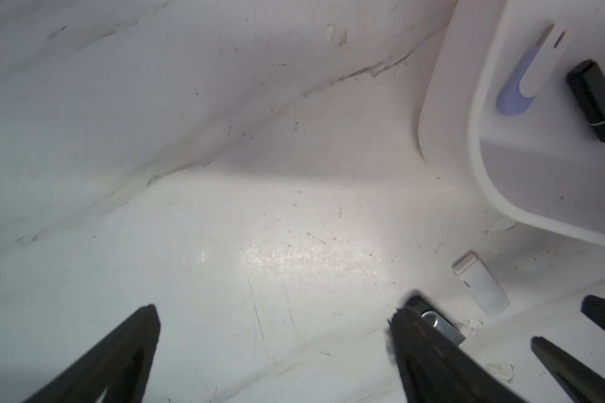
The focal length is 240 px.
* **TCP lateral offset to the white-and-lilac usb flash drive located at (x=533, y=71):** Right 0.171 meters.
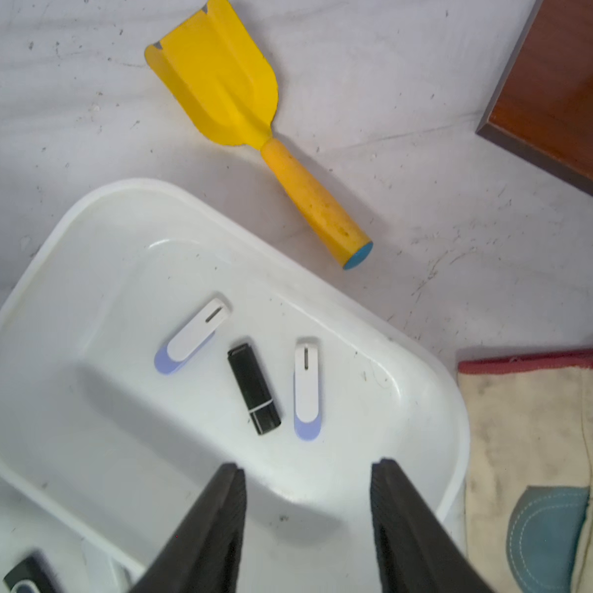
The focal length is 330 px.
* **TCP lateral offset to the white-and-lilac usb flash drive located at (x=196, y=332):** Left 0.078 meters.
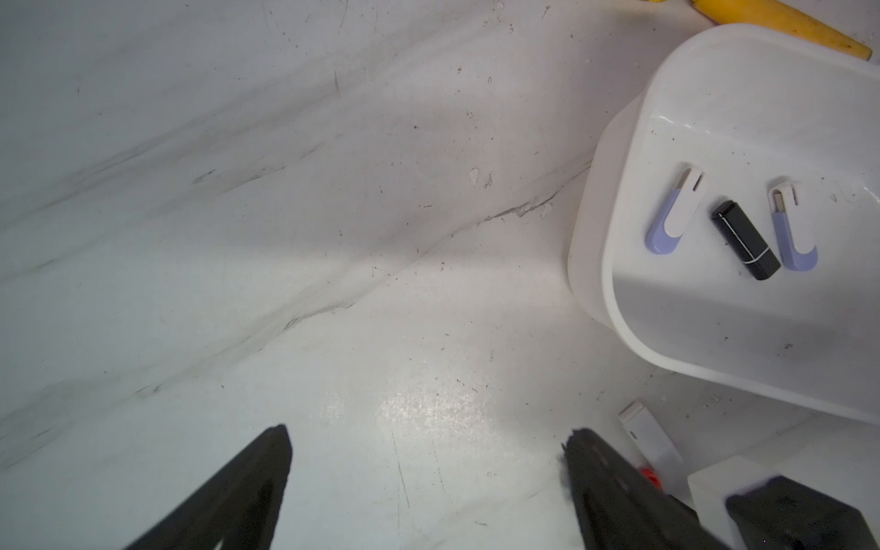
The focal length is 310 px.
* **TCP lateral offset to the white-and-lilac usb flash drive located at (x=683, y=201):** Right 0.169 meters.
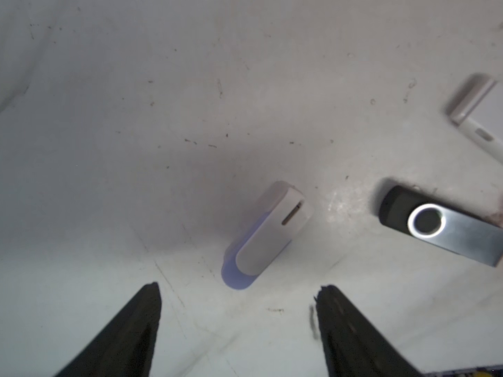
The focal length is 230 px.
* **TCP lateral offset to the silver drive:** Right 0.099 meters.
